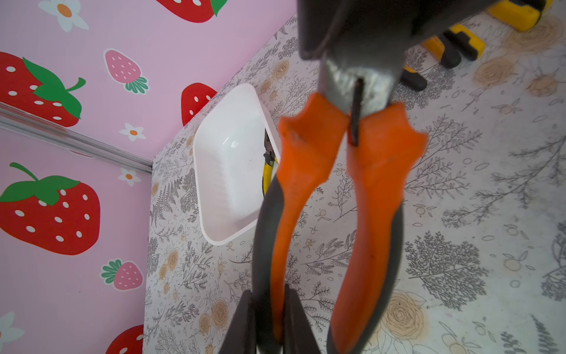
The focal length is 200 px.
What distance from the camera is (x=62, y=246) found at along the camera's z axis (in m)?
0.45

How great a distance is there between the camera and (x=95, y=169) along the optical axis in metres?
0.57

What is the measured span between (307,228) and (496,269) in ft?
0.57

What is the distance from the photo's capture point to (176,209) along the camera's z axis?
47.6 cm

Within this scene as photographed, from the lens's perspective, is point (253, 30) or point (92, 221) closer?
point (253, 30)

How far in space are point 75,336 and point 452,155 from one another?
70.7 centimetres

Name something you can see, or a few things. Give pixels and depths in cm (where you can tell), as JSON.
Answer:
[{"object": "orange-and-black pliers", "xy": [309, 171]}, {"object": "white storage box", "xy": [226, 184], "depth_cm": 37.8}]

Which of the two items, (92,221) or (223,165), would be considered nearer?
(223,165)

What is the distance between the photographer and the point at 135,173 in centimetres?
63.8

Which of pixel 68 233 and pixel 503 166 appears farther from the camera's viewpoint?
pixel 68 233

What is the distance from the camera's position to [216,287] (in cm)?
33.5

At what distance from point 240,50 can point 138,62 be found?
236mm

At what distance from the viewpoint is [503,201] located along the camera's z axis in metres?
0.17

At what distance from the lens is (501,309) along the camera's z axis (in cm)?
15.6

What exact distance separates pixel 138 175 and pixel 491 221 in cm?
79.2

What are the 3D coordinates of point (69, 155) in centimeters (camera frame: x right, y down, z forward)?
(-55.7, -7.1, 53.3)

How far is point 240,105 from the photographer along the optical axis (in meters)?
0.36

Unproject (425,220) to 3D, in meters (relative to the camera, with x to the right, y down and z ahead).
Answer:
(0.149, 0.034, 0.196)
